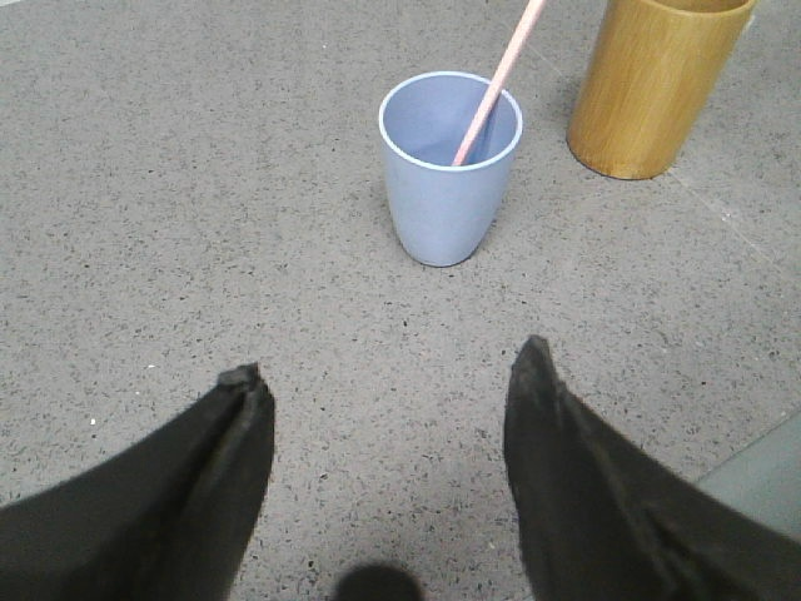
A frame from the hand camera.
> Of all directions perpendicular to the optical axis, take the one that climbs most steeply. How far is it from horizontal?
32°.
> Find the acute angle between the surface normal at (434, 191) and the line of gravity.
83°.
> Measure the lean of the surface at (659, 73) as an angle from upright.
1°.
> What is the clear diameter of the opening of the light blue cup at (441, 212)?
7 cm.
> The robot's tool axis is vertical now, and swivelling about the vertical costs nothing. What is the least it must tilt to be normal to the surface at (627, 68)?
89°.
